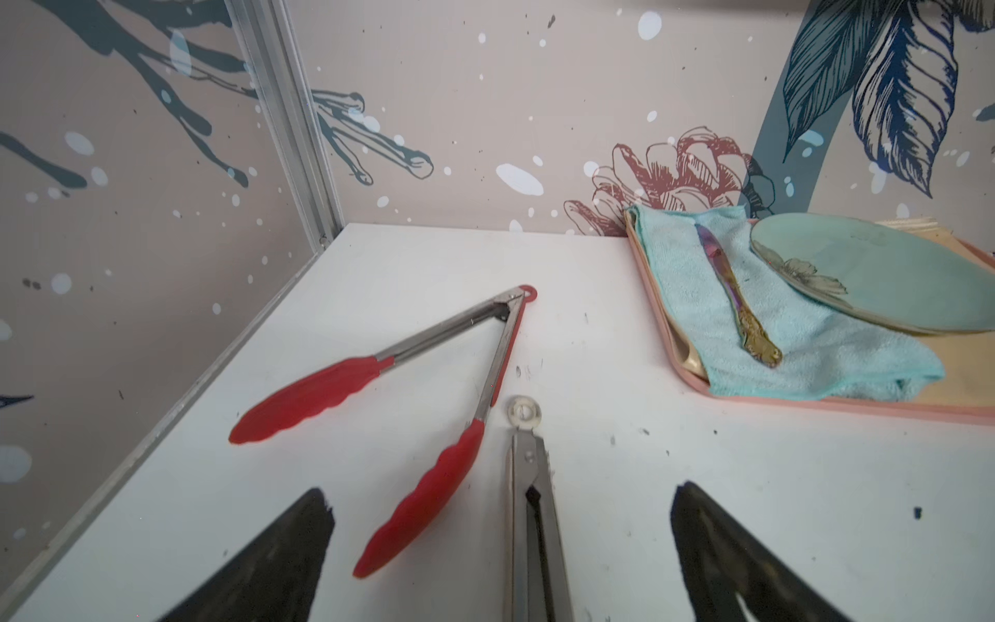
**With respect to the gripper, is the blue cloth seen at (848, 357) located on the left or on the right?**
right

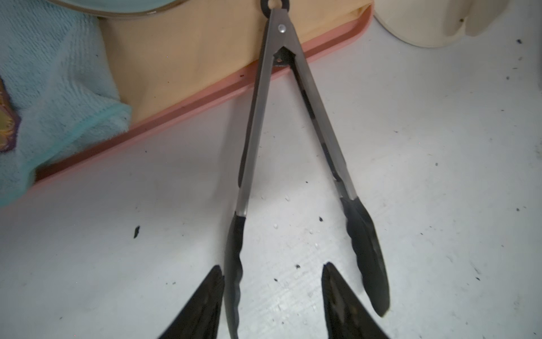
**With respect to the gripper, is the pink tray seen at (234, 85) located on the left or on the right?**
left

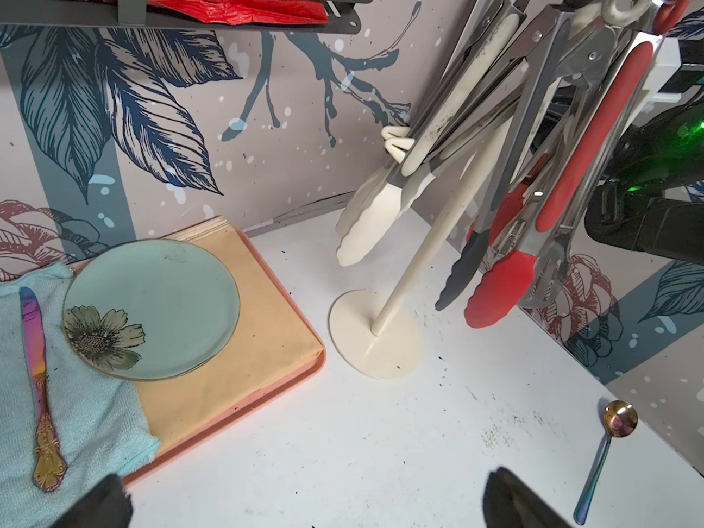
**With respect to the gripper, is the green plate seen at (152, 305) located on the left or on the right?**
left

